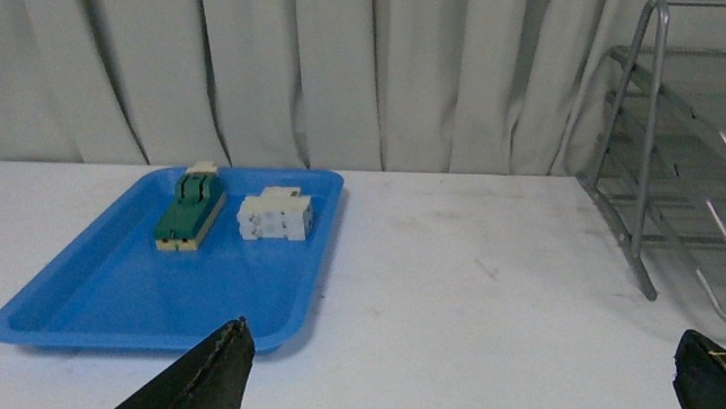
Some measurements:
(1) how far away is the green-and-cream switch block near (190, 211) from the camera in this shot
Use centimetres.
Solution: 60.5
(2) Set the gripper width for the white terminal block near (275, 216): how wide is it, in centimetres?
Solution: 8.4
(3) For a two-finger grasp, how wide is the green-and-cream switch block near (190, 211), in centimetres?
Solution: 5.4
(4) Need depth of the flat blue tray from the camera. Use centimetres.
Solution: 51.0
